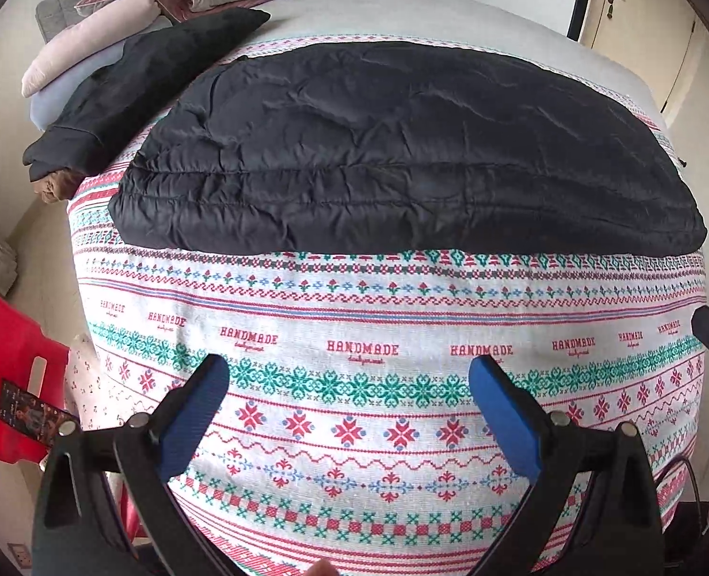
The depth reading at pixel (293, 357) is 6.9 inches.
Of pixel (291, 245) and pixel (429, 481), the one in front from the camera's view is pixel (429, 481).
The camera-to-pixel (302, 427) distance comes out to 6.3 inches.
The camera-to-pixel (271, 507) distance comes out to 5.4 inches.
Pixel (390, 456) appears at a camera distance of 5.9 inches.
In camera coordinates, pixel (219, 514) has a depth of 5.3 inches.
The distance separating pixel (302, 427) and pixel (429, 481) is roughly 3.3 inches.
